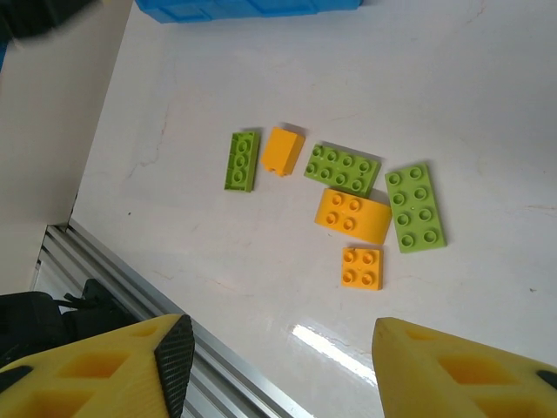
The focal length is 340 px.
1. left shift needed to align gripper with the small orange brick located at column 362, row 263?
no
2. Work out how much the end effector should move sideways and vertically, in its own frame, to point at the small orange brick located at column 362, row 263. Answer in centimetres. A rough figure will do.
It's 6 centimetres right and 9 centimetres down in the gripper's frame.
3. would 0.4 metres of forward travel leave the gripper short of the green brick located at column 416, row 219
no
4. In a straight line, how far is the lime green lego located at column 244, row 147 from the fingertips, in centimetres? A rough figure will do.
I'd put it at 29 centimetres.
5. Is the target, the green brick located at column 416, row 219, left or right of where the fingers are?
I'm going with right.
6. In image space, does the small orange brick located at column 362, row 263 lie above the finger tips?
Yes.
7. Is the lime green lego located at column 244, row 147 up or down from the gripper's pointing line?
In the tool frame, pointing straight at the lime green lego located at column 244, row 147 requires the gripper to move down.
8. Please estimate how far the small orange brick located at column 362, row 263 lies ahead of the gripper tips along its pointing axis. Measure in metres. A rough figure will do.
Approx. 0.15 metres.
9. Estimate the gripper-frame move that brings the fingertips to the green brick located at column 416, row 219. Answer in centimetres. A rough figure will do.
Using the gripper's own axes, the move from the fingertips to the green brick located at column 416, row 219 is 10 centimetres right, 5 centimetres down and 15 centimetres forward.
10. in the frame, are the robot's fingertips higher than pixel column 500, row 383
Yes.
